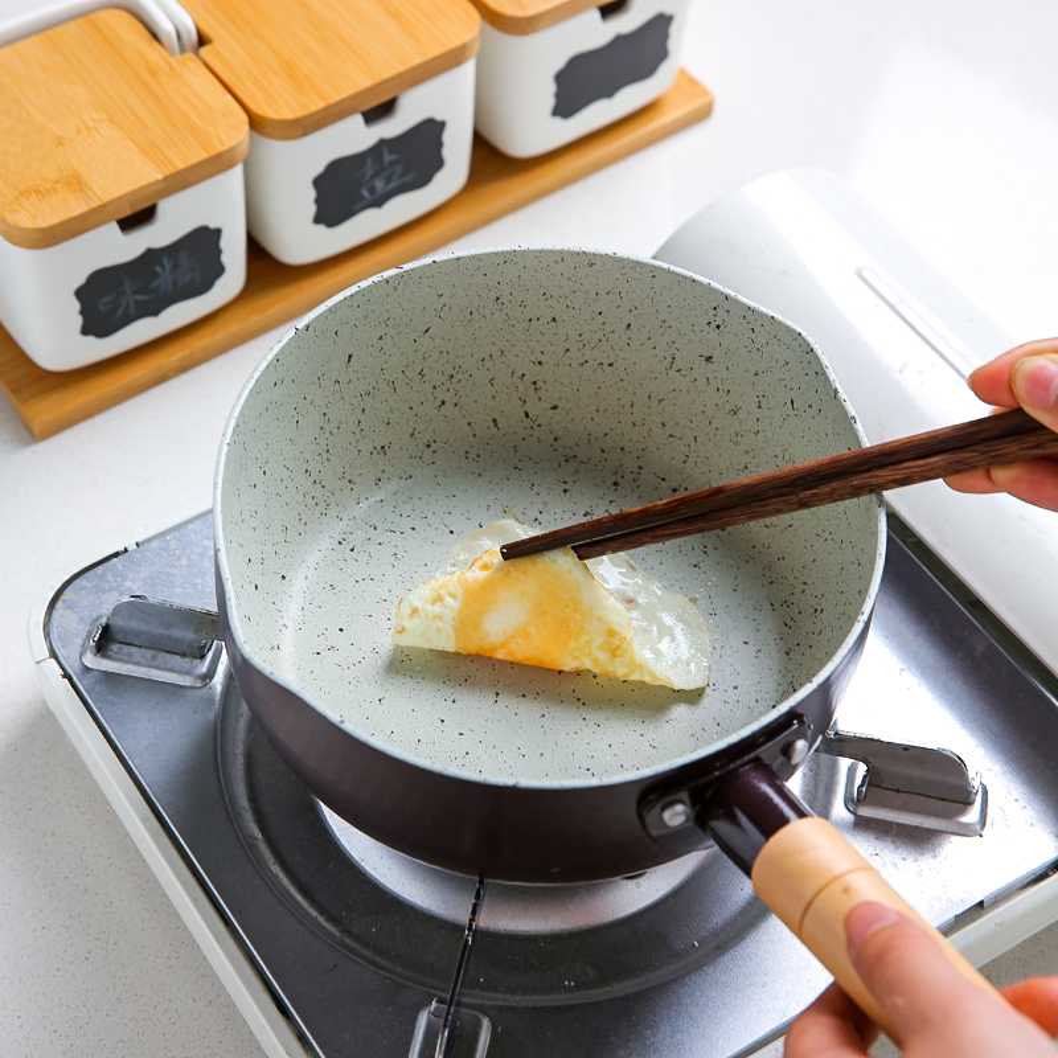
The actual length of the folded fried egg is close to 8.1 centimeters.
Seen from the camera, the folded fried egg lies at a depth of 53.2 centimeters.
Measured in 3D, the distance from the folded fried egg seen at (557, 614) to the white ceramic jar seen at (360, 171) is 20.4 centimeters.
